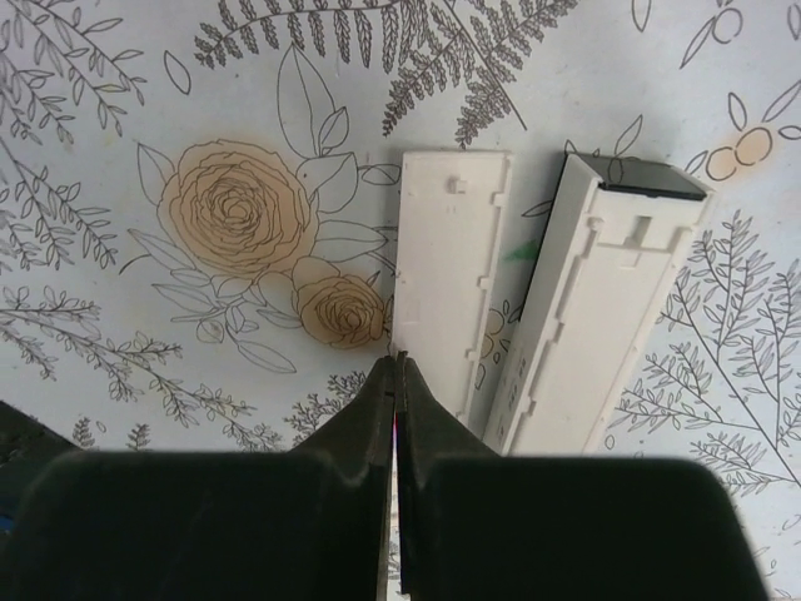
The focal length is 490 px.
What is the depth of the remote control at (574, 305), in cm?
12.3
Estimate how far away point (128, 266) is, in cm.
13.9
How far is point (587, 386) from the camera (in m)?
0.14
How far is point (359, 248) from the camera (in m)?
0.14
